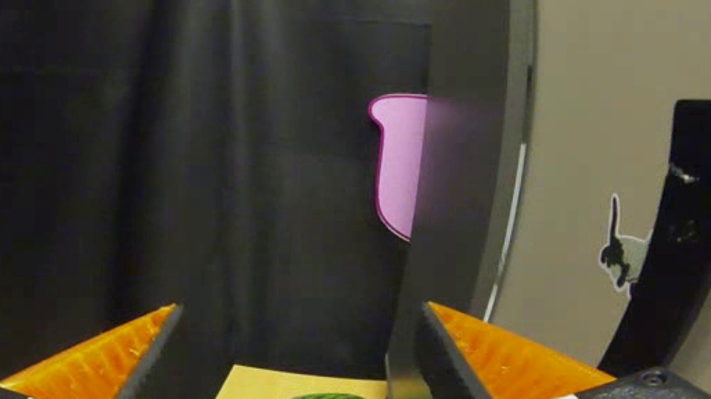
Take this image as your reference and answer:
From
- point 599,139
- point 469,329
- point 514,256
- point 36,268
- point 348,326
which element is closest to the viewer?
point 469,329

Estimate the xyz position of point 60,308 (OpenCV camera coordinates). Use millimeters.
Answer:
(-325, 161, 413)

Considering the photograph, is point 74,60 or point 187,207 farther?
point 187,207

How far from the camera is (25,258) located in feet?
1.158

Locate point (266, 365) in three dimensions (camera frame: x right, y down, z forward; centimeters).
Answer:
(-18.0, 42.6, 91.1)

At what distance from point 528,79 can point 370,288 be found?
2.119 ft

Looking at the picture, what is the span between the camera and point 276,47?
73.1 centimetres

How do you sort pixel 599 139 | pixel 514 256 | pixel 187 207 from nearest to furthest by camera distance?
1. pixel 599 139
2. pixel 514 256
3. pixel 187 207

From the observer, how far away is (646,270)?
0.543ft

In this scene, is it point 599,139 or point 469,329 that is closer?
point 469,329

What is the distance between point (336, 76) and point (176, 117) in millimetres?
284

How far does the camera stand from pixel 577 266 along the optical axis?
0.748 ft

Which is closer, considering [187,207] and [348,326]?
[187,207]

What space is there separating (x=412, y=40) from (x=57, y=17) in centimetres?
56.2

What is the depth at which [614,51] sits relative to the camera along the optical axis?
0.631 ft

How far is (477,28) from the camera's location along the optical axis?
13.45 inches

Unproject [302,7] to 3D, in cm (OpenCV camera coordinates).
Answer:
(-8.9, -38.2, 70.9)

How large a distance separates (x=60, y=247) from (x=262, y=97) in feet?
1.531

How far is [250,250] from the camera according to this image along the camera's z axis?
828mm

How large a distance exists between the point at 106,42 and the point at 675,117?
1.815 ft

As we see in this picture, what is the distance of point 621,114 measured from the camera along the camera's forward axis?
19.2 cm

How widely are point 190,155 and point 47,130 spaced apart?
0.325 metres

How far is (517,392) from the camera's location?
9.9 cm
